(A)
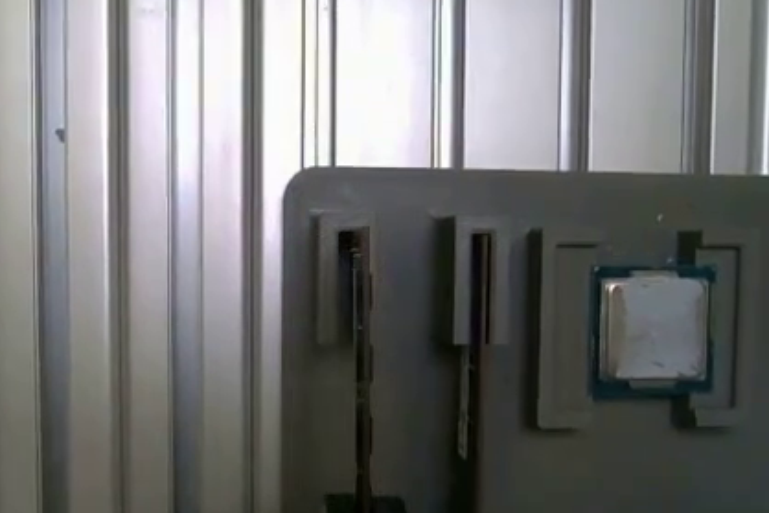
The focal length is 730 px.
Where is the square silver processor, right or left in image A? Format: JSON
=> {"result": "right"}
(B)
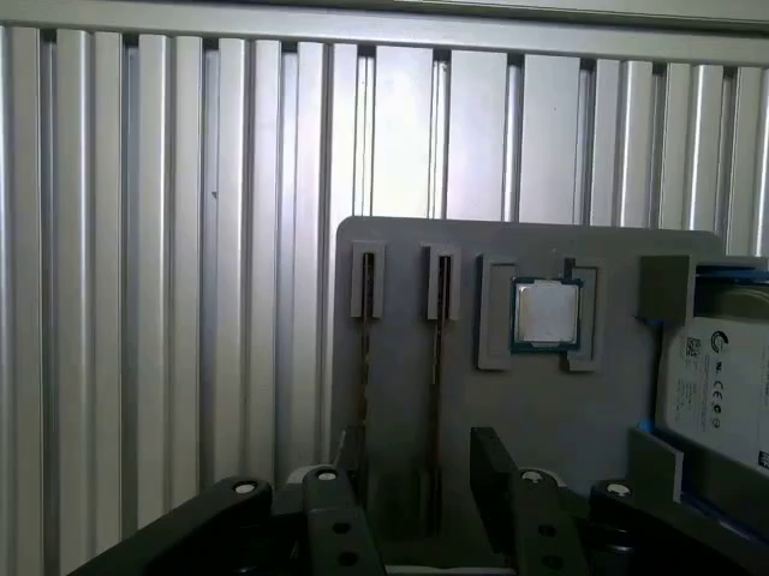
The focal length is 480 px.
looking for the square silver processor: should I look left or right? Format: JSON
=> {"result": "right"}
